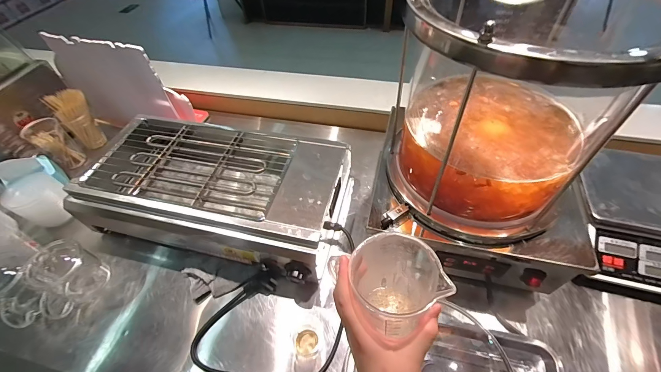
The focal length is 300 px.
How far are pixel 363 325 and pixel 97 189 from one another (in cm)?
67.0

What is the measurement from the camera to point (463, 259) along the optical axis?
22.58 inches

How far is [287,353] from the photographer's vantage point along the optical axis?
1.886ft

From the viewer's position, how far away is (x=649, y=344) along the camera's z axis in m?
0.536

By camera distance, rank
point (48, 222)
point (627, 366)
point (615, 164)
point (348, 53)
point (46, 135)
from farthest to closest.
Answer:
1. point (348, 53)
2. point (46, 135)
3. point (48, 222)
4. point (615, 164)
5. point (627, 366)

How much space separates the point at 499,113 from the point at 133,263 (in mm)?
851

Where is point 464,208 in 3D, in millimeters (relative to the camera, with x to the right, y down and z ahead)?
(237, 40, 526)

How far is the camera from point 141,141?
73.9 centimetres

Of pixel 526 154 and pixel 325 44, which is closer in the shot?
pixel 526 154

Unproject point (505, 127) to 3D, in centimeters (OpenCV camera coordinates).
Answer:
(30.5, -10.2, 51.8)

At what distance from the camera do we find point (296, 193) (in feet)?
2.047

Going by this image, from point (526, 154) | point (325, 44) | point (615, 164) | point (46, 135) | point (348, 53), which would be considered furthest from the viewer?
point (325, 44)

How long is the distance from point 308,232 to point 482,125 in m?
0.368

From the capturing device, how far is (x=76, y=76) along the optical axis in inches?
35.97

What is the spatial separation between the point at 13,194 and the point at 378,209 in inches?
32.67

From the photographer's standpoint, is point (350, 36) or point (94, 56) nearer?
point (94, 56)

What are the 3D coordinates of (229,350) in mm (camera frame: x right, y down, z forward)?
(-194, 316, 572)

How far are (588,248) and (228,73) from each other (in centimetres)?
111.8

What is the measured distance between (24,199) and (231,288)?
55.1 centimetres

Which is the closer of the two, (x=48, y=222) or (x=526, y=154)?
(x=526, y=154)

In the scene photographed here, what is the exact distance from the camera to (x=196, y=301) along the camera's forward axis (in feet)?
2.106

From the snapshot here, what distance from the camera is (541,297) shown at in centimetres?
61.1

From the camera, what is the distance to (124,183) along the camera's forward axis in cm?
68.4
